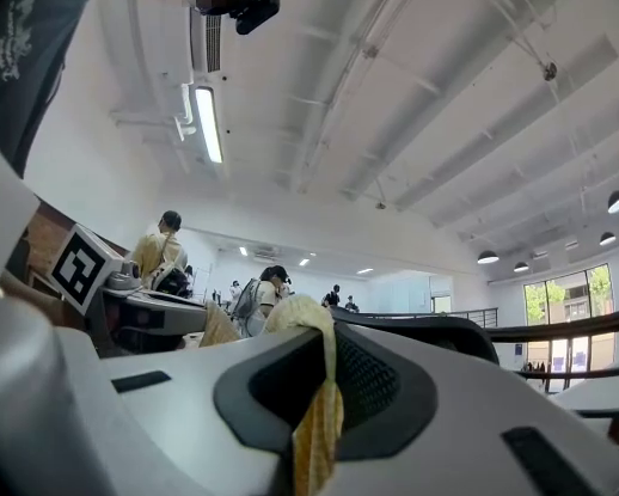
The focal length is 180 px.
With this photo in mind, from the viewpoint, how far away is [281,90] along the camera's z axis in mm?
1942

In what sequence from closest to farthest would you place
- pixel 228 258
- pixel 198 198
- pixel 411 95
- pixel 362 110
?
pixel 411 95 < pixel 362 110 < pixel 198 198 < pixel 228 258

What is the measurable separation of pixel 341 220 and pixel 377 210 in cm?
110.9

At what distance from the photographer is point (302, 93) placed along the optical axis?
196.8cm

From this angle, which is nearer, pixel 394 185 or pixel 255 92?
pixel 255 92

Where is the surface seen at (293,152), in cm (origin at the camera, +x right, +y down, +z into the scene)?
(-33.0, -175.1, 307.3)

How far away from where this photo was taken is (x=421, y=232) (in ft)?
15.696

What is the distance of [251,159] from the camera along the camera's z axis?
10.995ft

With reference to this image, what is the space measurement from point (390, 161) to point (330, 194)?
176.5 cm

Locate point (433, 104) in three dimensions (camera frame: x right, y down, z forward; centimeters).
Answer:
(172.5, -206.7, 176.0)

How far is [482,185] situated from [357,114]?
11.646 ft

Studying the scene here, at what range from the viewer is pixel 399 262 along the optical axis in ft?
15.145

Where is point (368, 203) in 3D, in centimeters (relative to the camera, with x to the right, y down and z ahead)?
(156.8, -118.2, 453.4)

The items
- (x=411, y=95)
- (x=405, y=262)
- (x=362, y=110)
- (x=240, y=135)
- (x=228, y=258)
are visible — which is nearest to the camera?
(x=411, y=95)

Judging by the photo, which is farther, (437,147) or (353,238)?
(353,238)

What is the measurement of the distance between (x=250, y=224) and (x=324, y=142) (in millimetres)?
2374

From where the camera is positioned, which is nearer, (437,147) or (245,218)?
(437,147)

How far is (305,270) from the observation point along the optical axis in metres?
6.601

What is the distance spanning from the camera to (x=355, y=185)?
3978mm

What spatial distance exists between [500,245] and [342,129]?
7007 mm

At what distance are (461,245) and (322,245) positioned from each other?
5155 mm

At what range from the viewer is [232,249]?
23.527 feet

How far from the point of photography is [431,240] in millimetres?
4834
